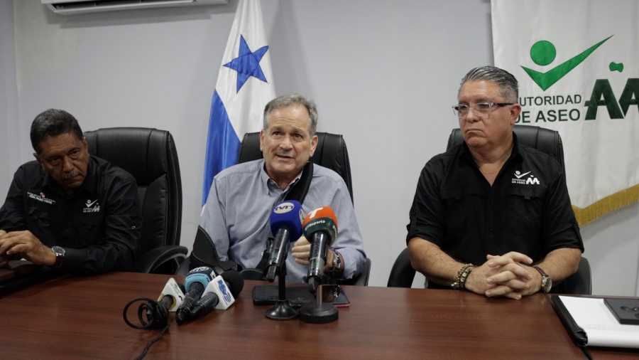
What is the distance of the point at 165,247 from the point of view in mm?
2377

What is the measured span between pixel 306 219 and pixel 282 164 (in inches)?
32.5

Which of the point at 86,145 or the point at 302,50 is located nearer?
the point at 86,145

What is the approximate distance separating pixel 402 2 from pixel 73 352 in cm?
273

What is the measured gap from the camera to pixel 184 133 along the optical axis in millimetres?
3658

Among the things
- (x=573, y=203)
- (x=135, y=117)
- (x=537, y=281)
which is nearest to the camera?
(x=537, y=281)

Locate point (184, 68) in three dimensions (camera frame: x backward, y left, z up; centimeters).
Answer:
(-362, 89, 73)

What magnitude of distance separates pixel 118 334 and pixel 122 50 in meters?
2.80

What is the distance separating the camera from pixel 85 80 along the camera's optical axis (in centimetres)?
381

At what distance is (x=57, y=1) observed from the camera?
355cm

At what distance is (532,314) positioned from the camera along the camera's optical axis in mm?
1477

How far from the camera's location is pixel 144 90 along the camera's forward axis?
371cm

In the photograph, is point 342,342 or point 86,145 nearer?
point 342,342

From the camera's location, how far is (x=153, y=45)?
3.66m

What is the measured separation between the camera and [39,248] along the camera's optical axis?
1.83 meters

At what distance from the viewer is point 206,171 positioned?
3.28 metres

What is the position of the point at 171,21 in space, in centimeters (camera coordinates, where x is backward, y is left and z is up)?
(-361, 97, 104)

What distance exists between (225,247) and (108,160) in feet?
2.75

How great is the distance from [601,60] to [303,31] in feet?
5.70

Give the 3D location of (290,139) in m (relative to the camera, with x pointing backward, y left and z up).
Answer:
(-2.19, 0.12, 0.16)

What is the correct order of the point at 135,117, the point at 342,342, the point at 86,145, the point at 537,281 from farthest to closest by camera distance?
the point at 135,117
the point at 86,145
the point at 537,281
the point at 342,342

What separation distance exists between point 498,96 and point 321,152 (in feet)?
2.56
